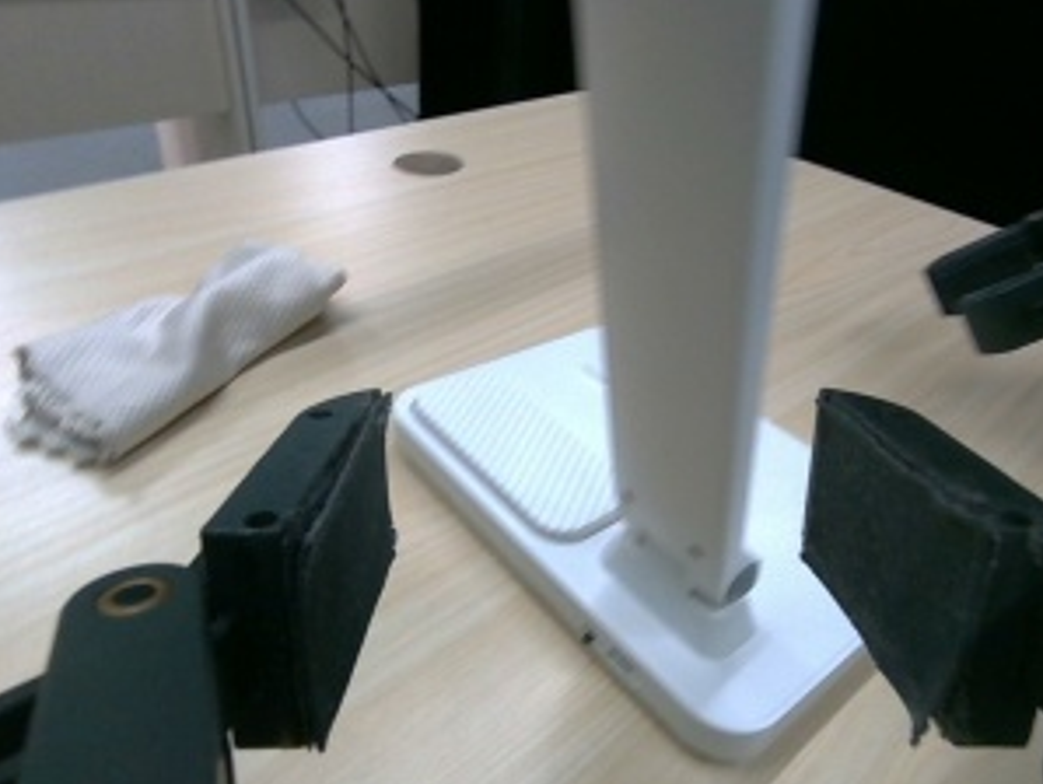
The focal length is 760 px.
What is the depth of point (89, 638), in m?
0.061
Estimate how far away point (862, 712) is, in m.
0.211
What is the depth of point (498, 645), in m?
0.221
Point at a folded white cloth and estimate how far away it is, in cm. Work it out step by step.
Pixel: (173, 341)
Edges: (8, 431), (344, 282)
Size in the image = √((344 − 8)² + (431 − 282)²) = 368 px
True size ≈ 14.3 cm
Depth = focal length × true size / size in the image = 760 × 14.3 / 368 = 29.5 cm
